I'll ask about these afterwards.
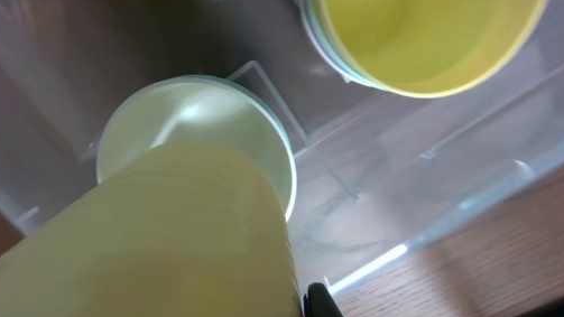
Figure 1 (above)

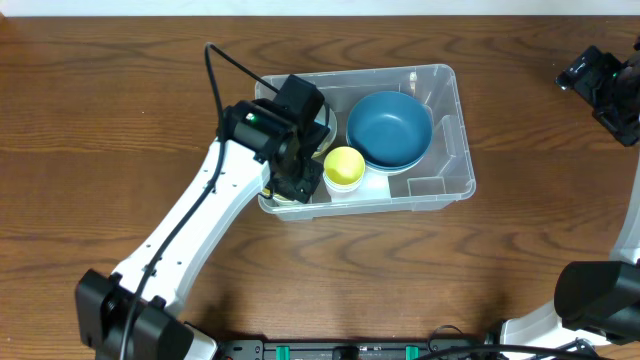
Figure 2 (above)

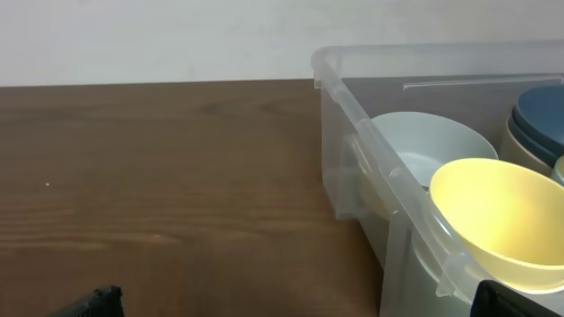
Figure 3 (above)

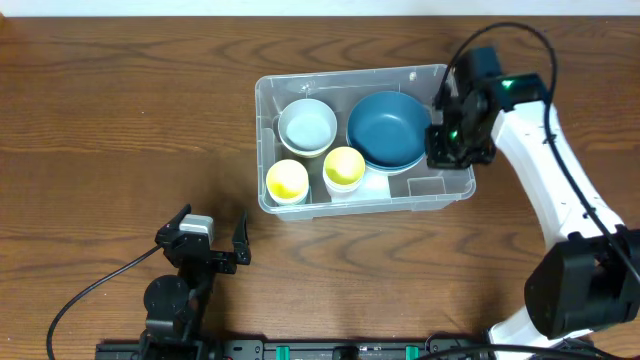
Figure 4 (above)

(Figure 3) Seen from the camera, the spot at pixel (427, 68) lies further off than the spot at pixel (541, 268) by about 8.7 inches.
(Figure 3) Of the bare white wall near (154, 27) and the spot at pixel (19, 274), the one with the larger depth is the bare white wall near (154, 27).
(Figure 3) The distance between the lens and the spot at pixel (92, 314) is 3.2 inches.
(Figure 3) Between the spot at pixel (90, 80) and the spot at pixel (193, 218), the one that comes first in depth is the spot at pixel (193, 218).
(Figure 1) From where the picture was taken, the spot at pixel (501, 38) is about 4.8 inches away.
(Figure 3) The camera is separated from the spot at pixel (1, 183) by 15.3 inches.
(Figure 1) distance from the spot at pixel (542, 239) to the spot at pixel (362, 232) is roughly 6.0 inches
